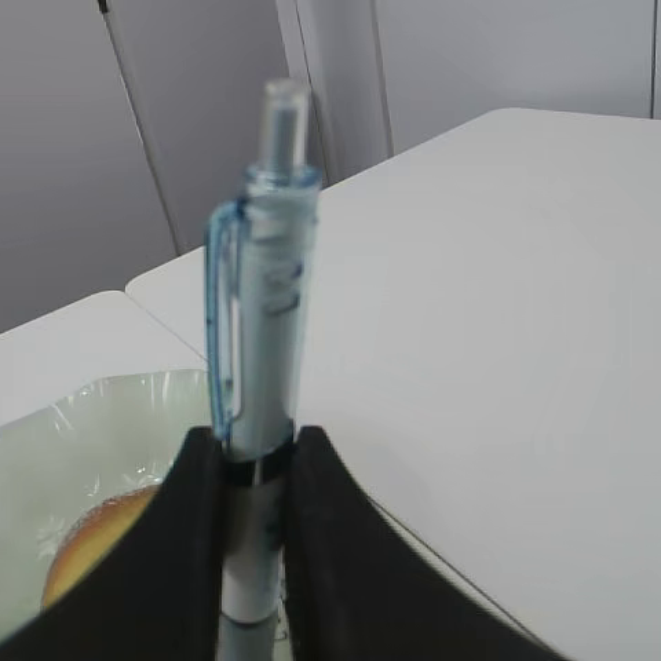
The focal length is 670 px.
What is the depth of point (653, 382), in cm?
41.5
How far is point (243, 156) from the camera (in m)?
1.217
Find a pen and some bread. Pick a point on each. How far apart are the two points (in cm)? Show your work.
Pen: pixel (260, 234), depth: about 9.3 cm
Bread: pixel (95, 533), depth: about 31.1 cm
Offset in the image plane: about 13.7 cm
Depth offset = 31.1 - 9.3 = 21.8 cm
Straight-line distance = sqrt(offset in the image plane^2 + depth offset^2) = sqrt(13.7^2 + 21.8^2) = 25.7 cm
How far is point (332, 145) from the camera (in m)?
1.353
